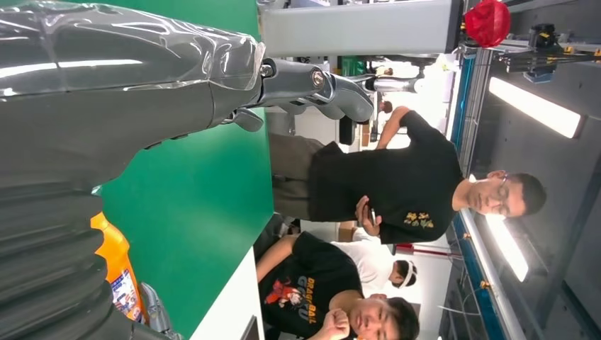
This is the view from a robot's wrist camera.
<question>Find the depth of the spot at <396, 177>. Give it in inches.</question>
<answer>approx. 46.6 inches</answer>
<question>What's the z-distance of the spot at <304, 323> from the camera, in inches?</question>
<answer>approx. 44.9 inches</answer>
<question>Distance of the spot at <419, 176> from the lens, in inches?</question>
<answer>approx. 46.1 inches</answer>
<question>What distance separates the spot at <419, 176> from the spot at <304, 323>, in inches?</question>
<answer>approx. 27.8 inches</answer>
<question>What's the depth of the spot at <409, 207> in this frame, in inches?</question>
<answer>approx. 46.8 inches</answer>
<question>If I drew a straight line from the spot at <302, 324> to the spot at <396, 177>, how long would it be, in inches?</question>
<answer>approx. 25.9 inches</answer>
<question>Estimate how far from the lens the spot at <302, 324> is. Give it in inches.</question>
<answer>approx. 45.0 inches</answer>
